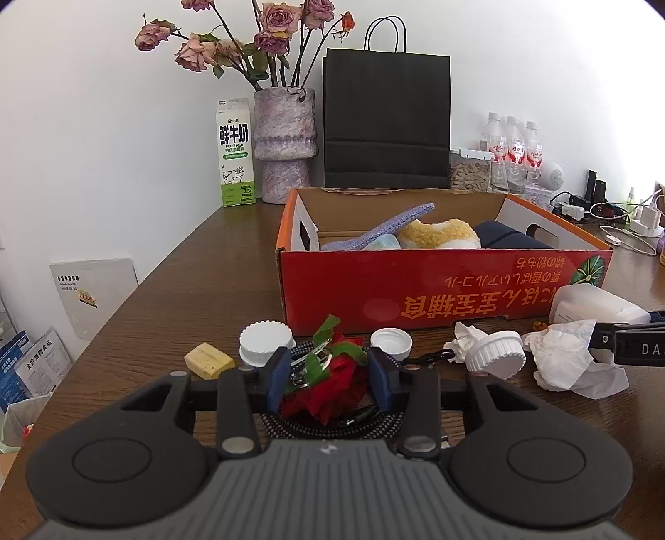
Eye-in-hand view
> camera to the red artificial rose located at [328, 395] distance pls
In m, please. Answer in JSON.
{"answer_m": 0.131}
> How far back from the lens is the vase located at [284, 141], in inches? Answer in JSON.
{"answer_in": 21.9}
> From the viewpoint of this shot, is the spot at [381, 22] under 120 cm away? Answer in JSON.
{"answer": true}
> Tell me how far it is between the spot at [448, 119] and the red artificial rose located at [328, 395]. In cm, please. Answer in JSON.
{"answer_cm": 59.8}
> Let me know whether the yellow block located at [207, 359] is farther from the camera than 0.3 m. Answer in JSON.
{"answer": false}
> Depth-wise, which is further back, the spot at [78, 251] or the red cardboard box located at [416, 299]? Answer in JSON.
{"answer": "spot at [78, 251]"}
